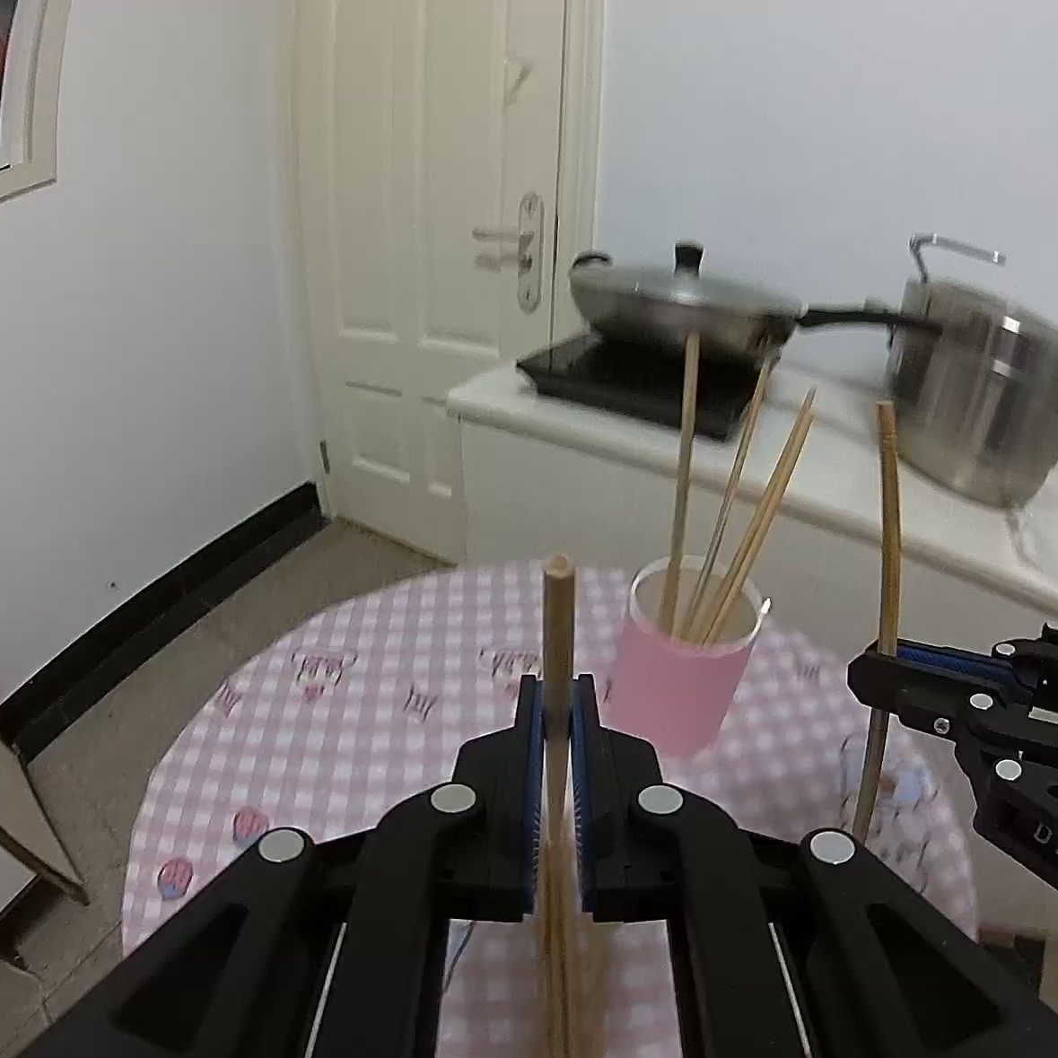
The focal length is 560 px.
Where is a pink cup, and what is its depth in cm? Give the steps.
Location: (669, 698)
Edge pixels: (619, 644), (740, 679)
Apparent span = sqrt((740 - 619)^2 + (679 - 644)^2) = 126 px
True span: about 7.5 cm
Distance from the camera = focal length * true span / apparent span = 560 * 7.5 / 126 = 33.3 cm
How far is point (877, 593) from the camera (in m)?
0.506
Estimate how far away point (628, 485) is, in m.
0.594
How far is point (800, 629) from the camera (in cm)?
57.4
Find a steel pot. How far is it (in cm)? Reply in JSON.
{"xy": [989, 398], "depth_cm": 46.2}
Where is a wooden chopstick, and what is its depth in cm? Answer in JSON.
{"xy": [889, 613], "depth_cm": 14.7}
